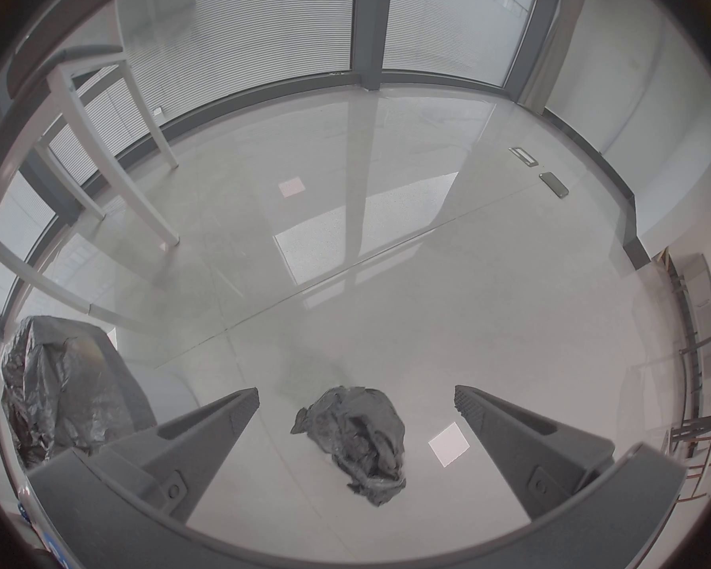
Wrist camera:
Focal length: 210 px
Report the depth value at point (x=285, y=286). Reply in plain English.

32.5 cm, roughly.

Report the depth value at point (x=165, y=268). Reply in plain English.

32.7 cm, roughly.

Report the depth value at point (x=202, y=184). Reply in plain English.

43.4 cm, roughly.

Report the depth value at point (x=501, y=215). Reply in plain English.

42.8 cm, roughly.

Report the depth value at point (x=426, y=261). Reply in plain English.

35.7 cm, roughly.

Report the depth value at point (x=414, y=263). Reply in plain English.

35.4 cm, roughly.

